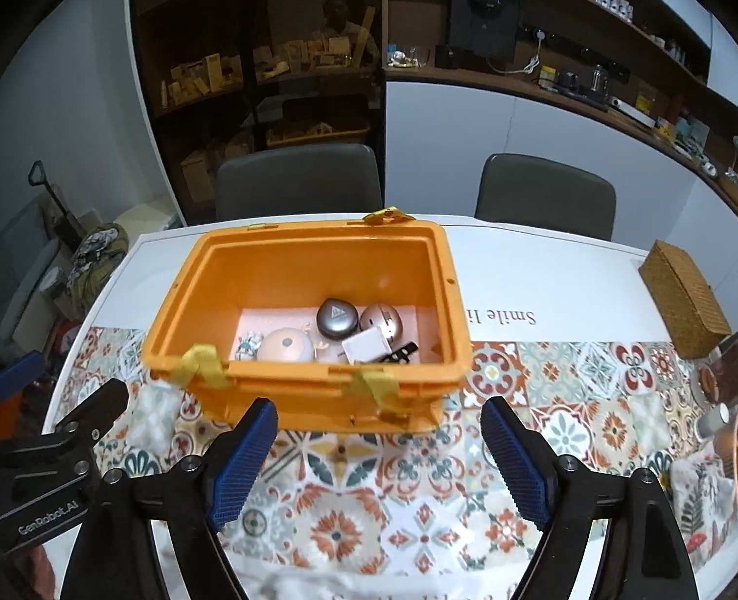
How far do you reckon the white charger at pixel (x=367, y=349) is from the orange bin at pixel (x=325, y=390) (cm)? 11.6 centimetres
From this vantage point, how far off is the white charger at pixel (x=367, y=349) (cm)? 34.0 centimetres
Which is further into the scene, the point at (x=527, y=313) or the orange bin at pixel (x=325, y=390)? The point at (x=527, y=313)
the depth at the point at (x=378, y=204) (cm)? 64.4 centimetres
whether the point at (x=539, y=239) is farther from the viewer than the point at (x=629, y=366)
Return a boolean. True
The point at (x=417, y=354) closer than the point at (x=609, y=307)? Return a boolean. True
